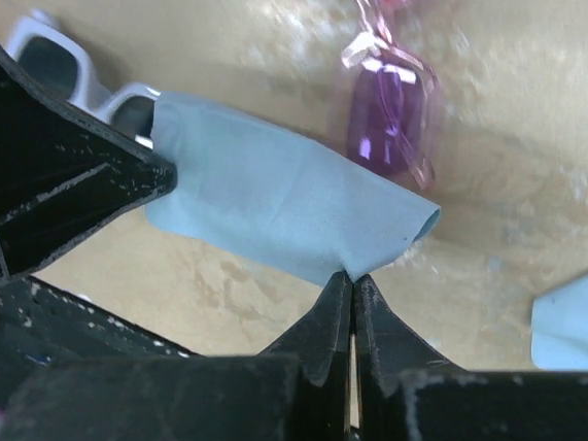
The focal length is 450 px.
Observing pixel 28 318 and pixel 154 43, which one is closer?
pixel 154 43

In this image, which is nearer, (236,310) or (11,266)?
(11,266)

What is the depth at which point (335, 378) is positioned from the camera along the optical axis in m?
0.066

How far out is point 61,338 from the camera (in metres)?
0.352

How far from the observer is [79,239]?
179 millimetres

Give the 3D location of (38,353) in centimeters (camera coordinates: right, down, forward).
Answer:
(-19.2, 10.2, 36.5)

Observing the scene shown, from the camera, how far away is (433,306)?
220 mm

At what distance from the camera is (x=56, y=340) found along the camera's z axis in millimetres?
354

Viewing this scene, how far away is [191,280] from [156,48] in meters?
0.135

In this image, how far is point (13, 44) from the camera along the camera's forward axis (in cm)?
27.5

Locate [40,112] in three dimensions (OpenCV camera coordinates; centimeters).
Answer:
(-7.7, -3.3, 15.0)

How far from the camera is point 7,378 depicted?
0.386 metres

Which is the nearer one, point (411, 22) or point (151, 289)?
point (411, 22)

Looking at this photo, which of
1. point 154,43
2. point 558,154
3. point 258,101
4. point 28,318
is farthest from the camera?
point 28,318

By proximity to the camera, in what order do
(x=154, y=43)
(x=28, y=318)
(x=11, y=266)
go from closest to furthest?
(x=11, y=266) → (x=154, y=43) → (x=28, y=318)

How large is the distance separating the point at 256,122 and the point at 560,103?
0.415ft

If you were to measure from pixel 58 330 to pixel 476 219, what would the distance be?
0.308 metres

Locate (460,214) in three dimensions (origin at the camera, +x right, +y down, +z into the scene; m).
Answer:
(0.079, -0.003, 0.204)

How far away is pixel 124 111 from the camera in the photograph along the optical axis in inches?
9.71

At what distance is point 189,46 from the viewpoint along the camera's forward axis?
9.82 inches

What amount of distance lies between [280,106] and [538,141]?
125 millimetres

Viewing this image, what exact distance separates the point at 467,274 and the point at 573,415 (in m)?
0.192

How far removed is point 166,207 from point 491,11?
6.54 inches
